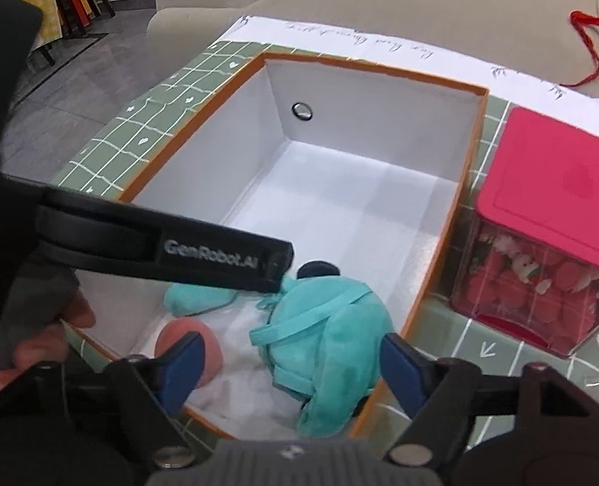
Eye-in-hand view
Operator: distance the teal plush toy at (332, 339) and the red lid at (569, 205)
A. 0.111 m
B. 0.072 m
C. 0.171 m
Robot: C.
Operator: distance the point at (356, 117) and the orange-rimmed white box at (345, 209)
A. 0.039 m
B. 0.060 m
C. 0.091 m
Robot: C.
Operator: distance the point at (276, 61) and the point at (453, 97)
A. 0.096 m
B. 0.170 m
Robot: B.
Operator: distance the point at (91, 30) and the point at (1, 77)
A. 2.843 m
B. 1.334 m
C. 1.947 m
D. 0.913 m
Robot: A.
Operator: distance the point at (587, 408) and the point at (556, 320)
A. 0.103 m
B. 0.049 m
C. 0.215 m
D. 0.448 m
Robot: C.
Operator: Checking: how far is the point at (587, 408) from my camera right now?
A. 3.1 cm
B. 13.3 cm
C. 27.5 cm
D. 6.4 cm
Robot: D.
